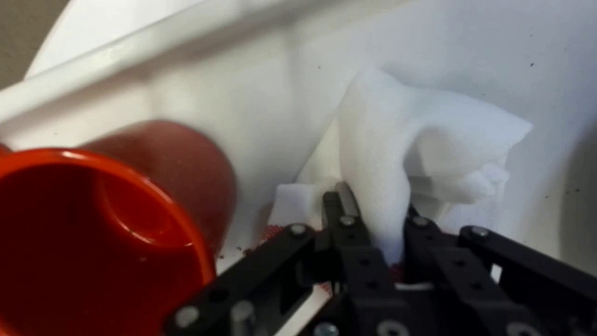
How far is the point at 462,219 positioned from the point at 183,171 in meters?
0.138

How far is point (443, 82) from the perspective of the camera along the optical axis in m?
0.172

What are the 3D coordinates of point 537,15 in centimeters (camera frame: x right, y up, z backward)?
(11.2, 7.2, -16.0)

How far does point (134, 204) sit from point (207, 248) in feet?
0.321

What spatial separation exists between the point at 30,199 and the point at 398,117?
0.161 m

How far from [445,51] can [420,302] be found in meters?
0.126

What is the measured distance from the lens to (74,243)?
0.174 meters

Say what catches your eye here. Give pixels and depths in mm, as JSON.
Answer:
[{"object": "towel", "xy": [373, 140], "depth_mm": 140}]

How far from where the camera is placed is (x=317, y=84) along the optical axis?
17.3cm

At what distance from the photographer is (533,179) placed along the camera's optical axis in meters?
0.188

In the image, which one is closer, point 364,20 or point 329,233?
point 329,233

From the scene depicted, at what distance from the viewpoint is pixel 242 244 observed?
0.675 ft

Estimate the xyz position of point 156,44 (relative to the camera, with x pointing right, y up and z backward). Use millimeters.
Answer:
(-67, 58, -160)

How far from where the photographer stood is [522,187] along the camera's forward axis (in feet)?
0.621

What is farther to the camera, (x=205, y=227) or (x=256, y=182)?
(x=256, y=182)

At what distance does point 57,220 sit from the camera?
0.170 m

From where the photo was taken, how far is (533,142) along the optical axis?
0.181 m

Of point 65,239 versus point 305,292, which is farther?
point 65,239
